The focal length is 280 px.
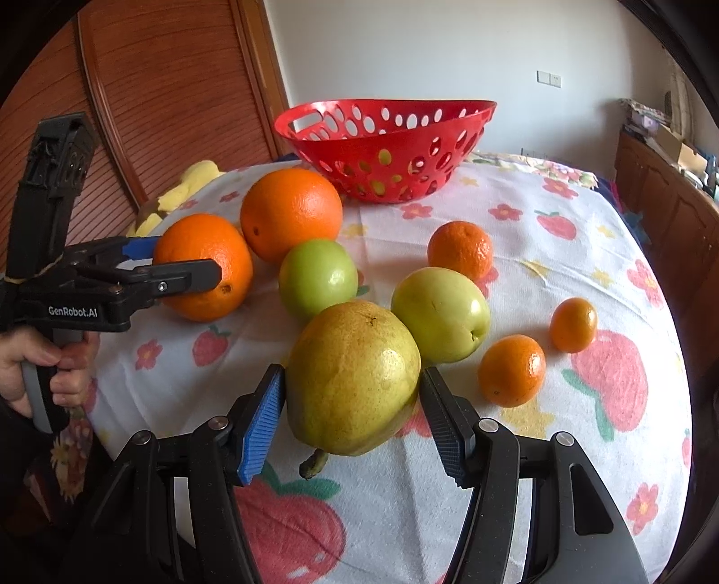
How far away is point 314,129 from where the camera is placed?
0.32 m

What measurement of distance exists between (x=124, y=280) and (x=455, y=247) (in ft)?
0.61

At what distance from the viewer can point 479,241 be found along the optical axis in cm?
16.2

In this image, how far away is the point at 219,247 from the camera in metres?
0.16

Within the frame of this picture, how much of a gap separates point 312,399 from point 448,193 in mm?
268

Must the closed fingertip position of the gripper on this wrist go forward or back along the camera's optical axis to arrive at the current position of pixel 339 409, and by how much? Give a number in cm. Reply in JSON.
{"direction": "back", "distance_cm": 3.9}

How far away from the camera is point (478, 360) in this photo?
0.14 metres

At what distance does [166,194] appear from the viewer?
0.56 metres

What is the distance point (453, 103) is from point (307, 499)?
16.83 inches

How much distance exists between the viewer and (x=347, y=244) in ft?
0.79

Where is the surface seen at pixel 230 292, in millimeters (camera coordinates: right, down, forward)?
(-79, -3, 168)

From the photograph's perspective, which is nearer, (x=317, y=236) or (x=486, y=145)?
(x=317, y=236)

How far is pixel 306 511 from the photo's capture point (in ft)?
0.34

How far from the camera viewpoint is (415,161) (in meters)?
0.21

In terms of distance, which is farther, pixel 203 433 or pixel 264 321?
pixel 264 321

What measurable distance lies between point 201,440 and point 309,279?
0.11 m

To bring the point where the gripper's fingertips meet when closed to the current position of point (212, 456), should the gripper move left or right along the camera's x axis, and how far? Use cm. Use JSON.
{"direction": "left", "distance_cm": 3.9}

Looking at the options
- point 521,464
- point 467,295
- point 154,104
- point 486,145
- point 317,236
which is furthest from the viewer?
point 486,145

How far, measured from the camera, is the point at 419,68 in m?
1.34

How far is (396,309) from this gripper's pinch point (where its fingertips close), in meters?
0.04

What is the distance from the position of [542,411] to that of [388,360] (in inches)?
3.97

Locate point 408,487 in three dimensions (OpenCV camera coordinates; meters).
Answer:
(0.027, 0.091, 0.106)

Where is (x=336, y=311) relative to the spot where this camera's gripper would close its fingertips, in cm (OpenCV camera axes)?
(-0.7, -3.0, -2.0)

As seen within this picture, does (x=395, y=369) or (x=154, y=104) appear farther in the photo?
(x=154, y=104)

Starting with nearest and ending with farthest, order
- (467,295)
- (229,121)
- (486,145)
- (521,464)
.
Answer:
(521,464)
(467,295)
(229,121)
(486,145)

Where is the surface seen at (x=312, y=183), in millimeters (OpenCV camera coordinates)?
(-28, -82, 188)

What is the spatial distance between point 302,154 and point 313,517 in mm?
281
